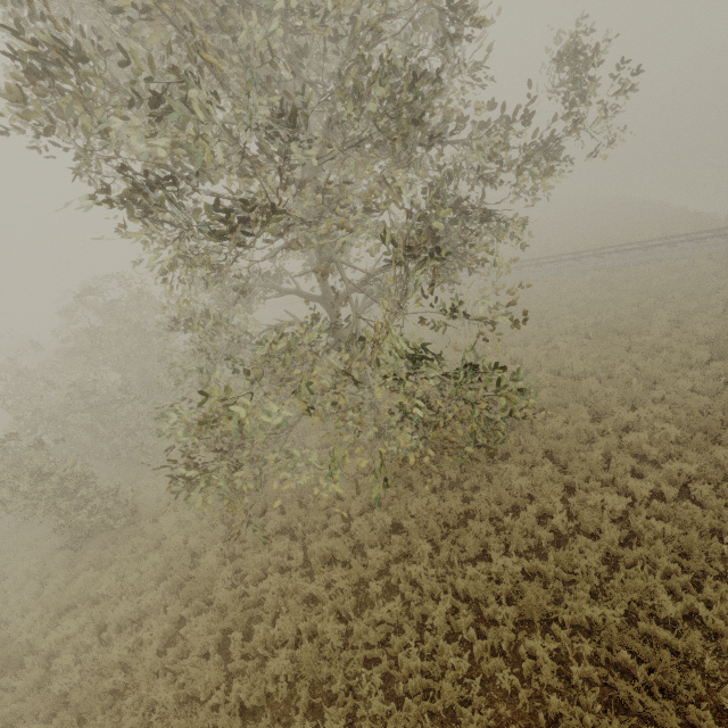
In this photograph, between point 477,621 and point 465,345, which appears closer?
point 477,621

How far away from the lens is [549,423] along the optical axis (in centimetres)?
1092

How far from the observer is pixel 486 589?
731cm

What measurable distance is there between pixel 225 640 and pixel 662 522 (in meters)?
9.94

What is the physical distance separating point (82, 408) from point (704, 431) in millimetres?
20550

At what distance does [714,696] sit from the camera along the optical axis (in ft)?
17.5

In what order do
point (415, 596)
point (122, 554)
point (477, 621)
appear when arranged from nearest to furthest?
1. point (477, 621)
2. point (415, 596)
3. point (122, 554)

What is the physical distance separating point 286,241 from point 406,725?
8056mm

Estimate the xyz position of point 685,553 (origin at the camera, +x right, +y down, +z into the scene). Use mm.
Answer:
(6404, 3774, 7254)

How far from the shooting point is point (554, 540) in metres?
8.18

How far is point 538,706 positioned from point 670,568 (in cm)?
357

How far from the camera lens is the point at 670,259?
20.6 metres

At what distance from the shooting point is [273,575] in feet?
30.1

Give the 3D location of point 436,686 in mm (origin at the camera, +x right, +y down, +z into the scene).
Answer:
(1202, 5368, 6059)

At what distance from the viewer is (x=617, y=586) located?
6.64 meters

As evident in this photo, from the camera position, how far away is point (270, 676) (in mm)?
7012

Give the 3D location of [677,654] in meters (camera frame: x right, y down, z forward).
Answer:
(5.11, 4.74, 5.93)

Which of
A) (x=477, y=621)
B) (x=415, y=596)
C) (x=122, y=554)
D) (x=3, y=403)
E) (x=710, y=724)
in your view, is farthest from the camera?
(x=3, y=403)

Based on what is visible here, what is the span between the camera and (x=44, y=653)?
8.80 meters

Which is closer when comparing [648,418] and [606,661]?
[606,661]

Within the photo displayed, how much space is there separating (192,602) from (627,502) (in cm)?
1064

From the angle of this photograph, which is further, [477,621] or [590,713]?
[477,621]
